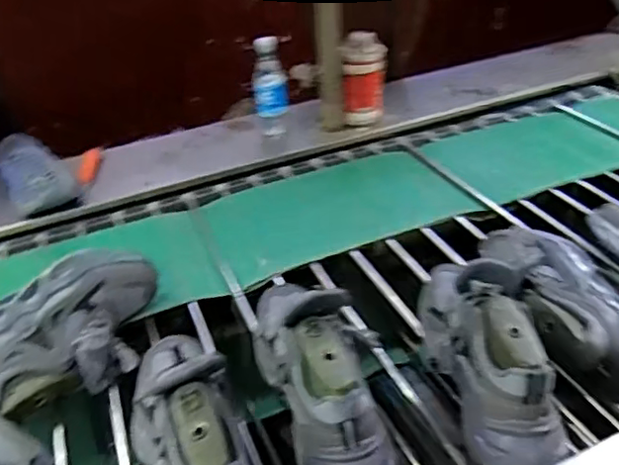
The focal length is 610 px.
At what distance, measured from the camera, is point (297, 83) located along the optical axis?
2.669 meters

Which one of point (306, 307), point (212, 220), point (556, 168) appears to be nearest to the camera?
point (306, 307)

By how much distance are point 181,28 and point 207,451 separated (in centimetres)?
227.6

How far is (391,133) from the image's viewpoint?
1382 millimetres

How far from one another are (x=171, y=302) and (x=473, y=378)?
1.551 ft

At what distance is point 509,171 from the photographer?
53.34 inches

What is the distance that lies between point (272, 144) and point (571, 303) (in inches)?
30.93

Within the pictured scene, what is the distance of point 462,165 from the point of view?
4.510 feet

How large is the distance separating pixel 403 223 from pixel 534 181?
40.8cm

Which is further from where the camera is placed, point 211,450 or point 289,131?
point 289,131

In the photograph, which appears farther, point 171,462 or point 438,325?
point 438,325

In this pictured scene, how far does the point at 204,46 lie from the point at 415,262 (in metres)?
1.908

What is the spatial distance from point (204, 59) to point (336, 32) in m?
1.478

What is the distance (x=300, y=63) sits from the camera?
263.8 centimetres

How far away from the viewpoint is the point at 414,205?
3.679ft

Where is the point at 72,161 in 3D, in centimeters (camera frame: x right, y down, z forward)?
(-48.8, -14.6, 126.2)

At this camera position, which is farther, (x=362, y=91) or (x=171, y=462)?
(x=362, y=91)

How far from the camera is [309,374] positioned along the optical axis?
649 millimetres

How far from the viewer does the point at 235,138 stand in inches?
54.05

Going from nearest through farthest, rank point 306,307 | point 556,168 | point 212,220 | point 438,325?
point 306,307
point 438,325
point 212,220
point 556,168

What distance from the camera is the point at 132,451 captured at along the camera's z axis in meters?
0.727

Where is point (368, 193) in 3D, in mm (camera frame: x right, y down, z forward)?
(114, -75, 1183)

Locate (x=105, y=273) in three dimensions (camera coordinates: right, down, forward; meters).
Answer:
(-0.290, 0.058, 0.871)
